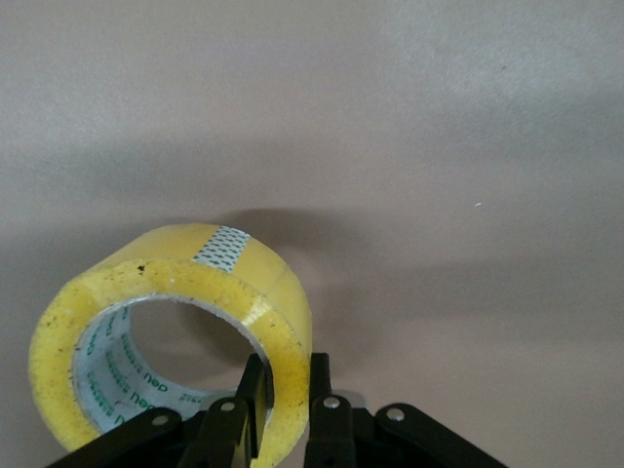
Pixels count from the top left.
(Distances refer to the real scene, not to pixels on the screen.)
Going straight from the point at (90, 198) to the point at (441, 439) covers 21.3 cm.
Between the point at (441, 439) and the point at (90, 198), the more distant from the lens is the point at (90, 198).
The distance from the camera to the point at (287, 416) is 14.4 cm.
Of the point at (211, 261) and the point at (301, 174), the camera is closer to the point at (211, 261).
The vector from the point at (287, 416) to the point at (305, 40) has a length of 17.6 cm.
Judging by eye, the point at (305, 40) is 19.1 cm from the camera.
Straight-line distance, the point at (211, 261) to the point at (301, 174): 9.6 cm.
